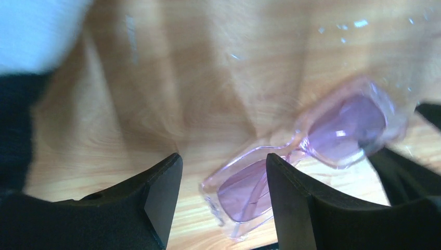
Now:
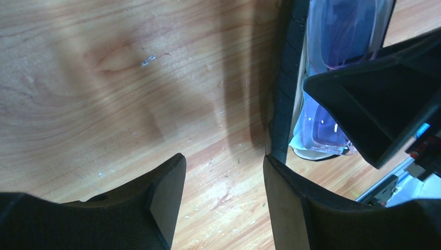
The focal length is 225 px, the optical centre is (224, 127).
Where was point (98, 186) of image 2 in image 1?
out of view
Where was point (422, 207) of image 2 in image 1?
on the gripper
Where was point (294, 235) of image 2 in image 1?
on the gripper
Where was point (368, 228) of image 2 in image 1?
on the gripper
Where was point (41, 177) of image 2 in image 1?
out of view
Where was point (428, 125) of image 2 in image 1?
out of view
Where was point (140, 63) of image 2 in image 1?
out of view
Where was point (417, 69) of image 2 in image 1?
moved
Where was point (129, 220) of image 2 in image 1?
on the gripper
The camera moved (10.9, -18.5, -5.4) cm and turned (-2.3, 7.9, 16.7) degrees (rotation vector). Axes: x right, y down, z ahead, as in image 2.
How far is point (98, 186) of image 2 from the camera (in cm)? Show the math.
In image 1: out of view, so can't triangulate
Depth by eye ≈ 15.0 cm
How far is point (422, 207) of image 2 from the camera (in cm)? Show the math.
In image 1: it moves with the camera, so can't triangulate
Depth by eye ≈ 3.3 cm
